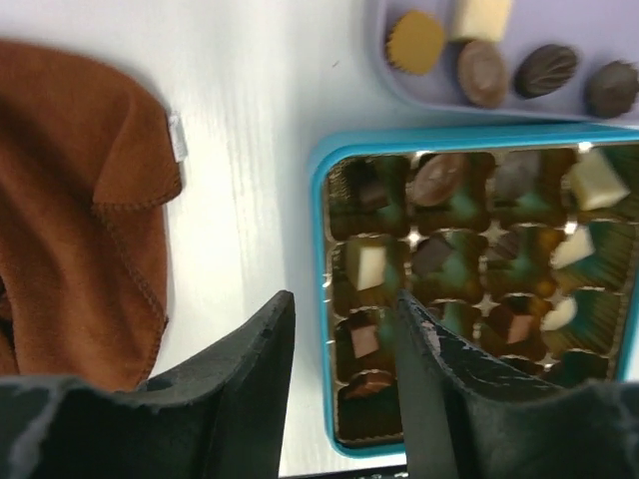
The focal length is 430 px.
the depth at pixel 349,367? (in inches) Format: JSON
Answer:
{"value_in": 9.9}
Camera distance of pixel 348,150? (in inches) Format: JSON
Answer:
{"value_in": 7.6}
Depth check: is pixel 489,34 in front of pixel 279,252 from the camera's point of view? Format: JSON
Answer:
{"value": true}
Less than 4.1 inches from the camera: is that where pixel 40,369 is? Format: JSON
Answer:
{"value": false}
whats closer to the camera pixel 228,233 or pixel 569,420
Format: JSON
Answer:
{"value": "pixel 569,420"}
